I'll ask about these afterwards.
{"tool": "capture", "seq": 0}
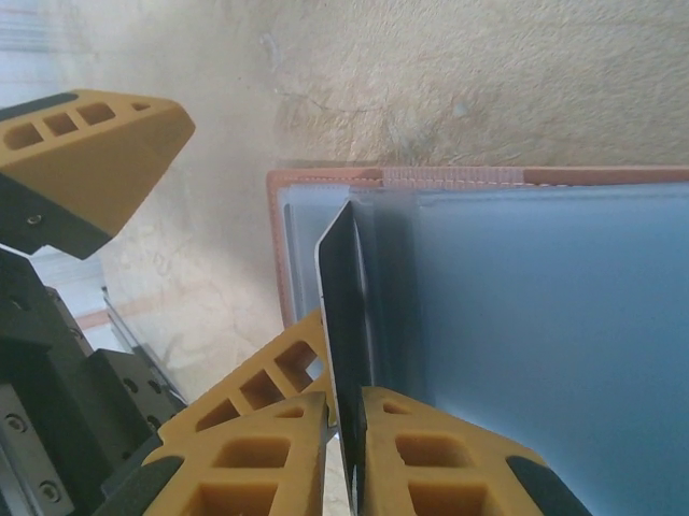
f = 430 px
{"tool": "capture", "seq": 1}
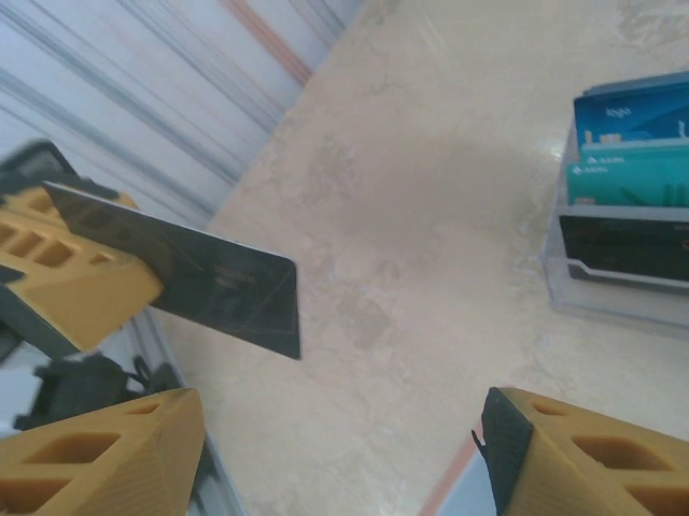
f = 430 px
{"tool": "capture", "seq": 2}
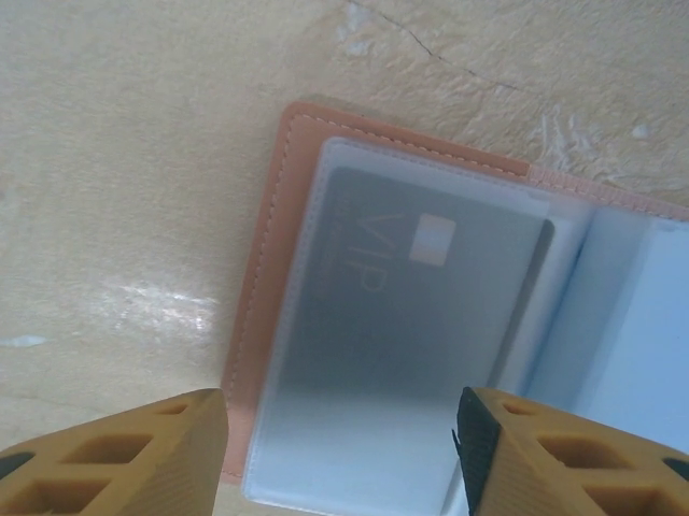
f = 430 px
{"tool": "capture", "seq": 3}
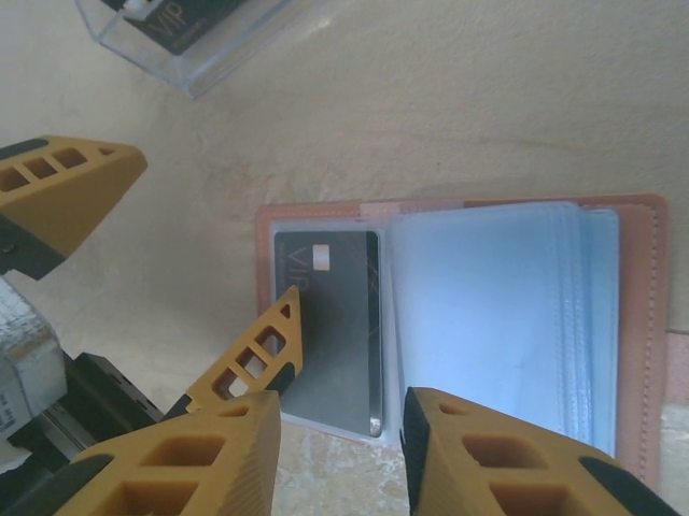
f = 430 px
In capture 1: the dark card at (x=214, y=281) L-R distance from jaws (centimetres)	left: 4
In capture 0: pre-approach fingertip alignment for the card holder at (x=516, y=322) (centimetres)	right: 4, up: 2
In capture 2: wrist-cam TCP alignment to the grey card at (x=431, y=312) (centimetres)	right: 2, up: 1
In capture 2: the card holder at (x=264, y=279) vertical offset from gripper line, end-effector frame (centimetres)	up: 2
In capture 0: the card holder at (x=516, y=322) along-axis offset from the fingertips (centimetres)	1
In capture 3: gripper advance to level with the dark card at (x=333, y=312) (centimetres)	8
